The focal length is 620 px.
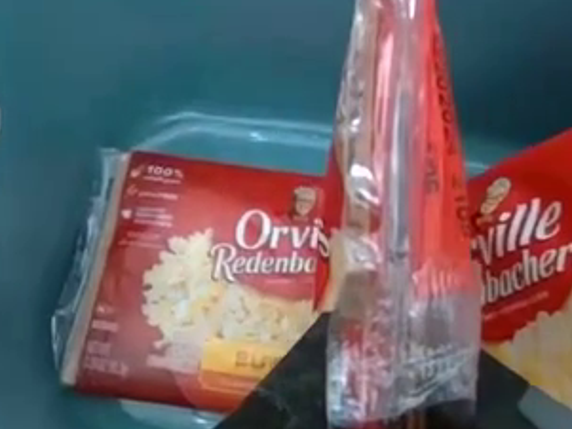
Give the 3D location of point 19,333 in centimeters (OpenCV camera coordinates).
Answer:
(-10.1, 4.5, 23.5)

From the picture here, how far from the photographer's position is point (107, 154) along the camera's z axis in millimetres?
275

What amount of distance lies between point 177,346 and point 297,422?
190mm

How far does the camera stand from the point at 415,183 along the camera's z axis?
0.237 feet

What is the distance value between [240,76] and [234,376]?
0.410 ft

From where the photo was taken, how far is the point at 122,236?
0.264 meters

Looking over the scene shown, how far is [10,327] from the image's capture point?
230mm

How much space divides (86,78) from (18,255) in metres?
0.074

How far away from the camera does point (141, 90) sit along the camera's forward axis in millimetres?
268

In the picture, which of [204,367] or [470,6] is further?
[204,367]

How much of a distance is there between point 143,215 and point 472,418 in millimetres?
218

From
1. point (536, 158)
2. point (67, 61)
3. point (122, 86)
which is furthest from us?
point (122, 86)

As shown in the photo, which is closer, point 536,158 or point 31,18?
point 536,158

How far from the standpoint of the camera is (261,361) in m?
0.243

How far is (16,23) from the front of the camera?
0.208 metres

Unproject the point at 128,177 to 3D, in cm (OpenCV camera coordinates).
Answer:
(-6.9, -1.6, 27.3)

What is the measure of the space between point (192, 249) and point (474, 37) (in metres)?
0.138

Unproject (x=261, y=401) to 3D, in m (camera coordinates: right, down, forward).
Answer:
(-0.003, 0.021, 0.070)

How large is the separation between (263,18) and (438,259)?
0.589 ft

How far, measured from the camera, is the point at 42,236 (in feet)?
0.799

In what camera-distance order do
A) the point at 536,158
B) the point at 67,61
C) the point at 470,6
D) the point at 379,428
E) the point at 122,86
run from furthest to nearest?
the point at 122,86, the point at 67,61, the point at 470,6, the point at 536,158, the point at 379,428

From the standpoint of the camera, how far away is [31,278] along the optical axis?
0.240 meters

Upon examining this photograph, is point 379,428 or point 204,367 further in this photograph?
point 204,367
